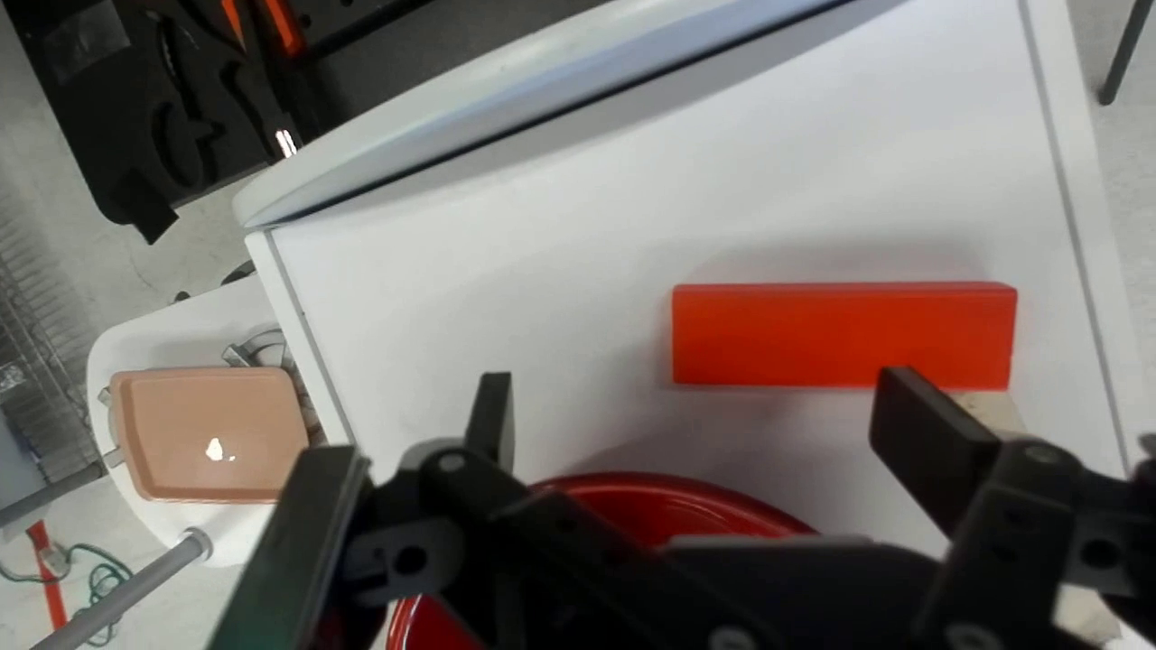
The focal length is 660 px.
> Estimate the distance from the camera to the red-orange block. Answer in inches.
Depth: 7.6 in.
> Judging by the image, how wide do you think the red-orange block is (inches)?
Looks like 1.2 in.
